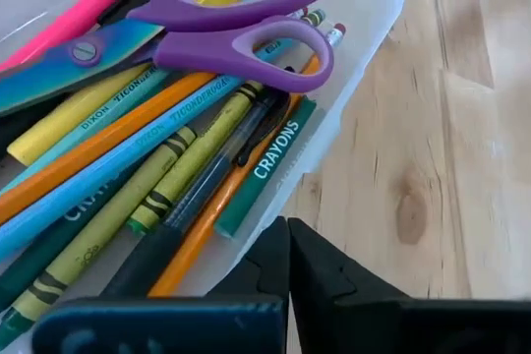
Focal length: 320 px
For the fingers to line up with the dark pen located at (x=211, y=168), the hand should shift 3.0 centimetres to the left.
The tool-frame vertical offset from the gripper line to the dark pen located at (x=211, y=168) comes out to 1.8 centimetres up.
